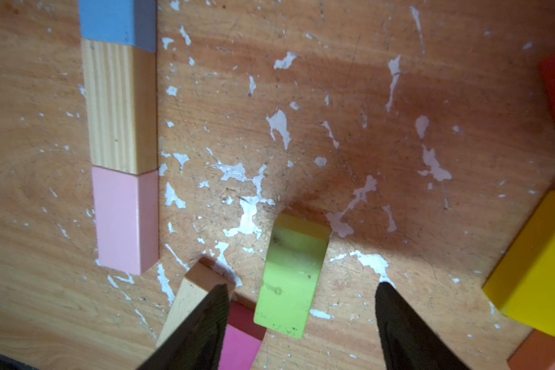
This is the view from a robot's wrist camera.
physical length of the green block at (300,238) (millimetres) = 64
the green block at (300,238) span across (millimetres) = 29
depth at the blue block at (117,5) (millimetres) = 101
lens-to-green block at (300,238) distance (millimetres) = 111
